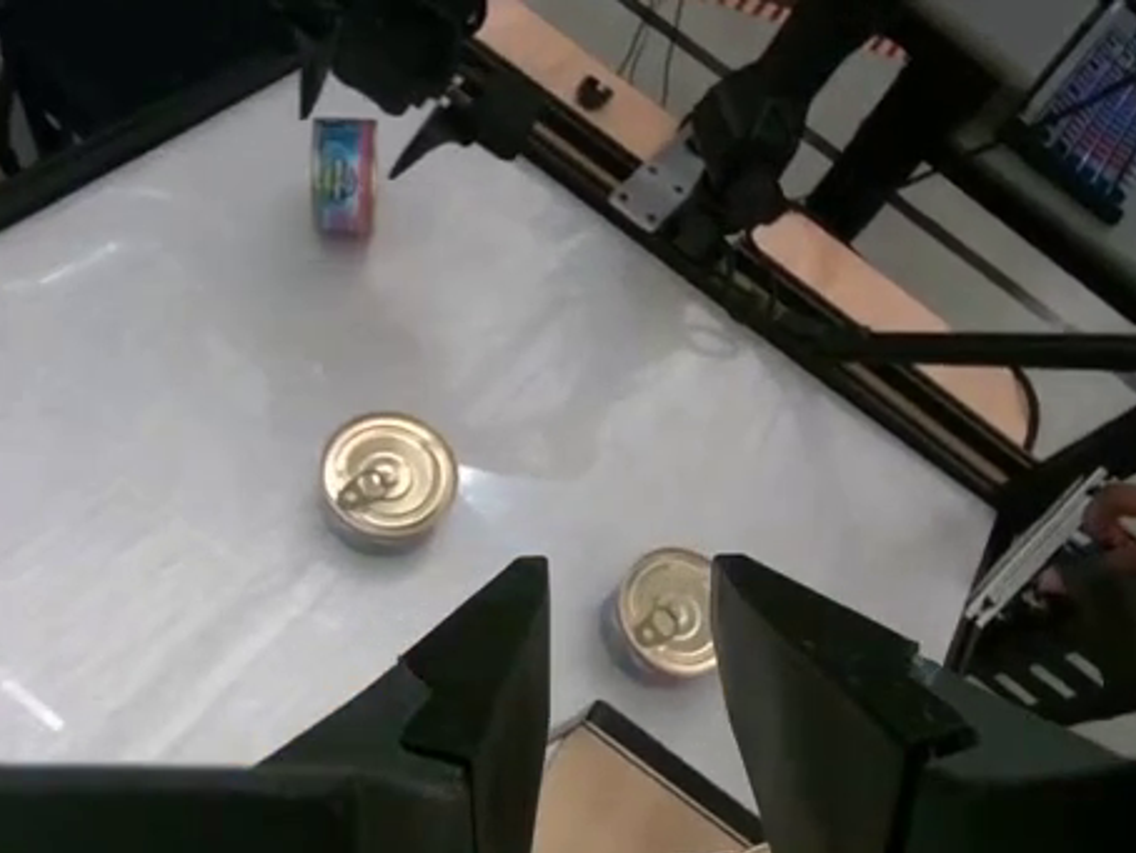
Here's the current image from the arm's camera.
The camera's distance to the gold-lidded tin @ (389, 474) comes out to 19.9 in.
The z-distance from the camera to the blue-and-red labelled tin @ (346, 136) is 22.5 in.
To fit around the blue-and-red labelled tin @ (346, 136), the fingers should spread 1.8 in.
